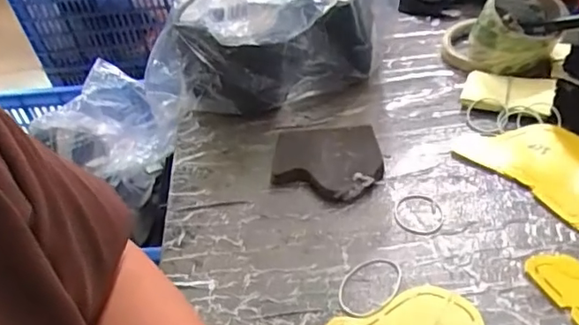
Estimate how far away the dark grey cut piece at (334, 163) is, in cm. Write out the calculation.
Endpoints: (271, 168), (383, 161)
Real size ≈ 11.4 cm
Size in pixels = √((383 - 271)² + (168 - 161)²) = 112 px
Focal length ≈ 570 px
Depth = focal length × real size / size in pixels = 570 × 11.4 / 112 = 58.0 cm
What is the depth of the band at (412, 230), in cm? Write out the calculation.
Endpoints: (393, 215), (443, 215)
Real size ≈ 4.7 cm
Size in pixels = 443 - 393 = 50 px
Depth = focal length × real size / size in pixels = 570 × 4.7 / 50 = 53.6 cm
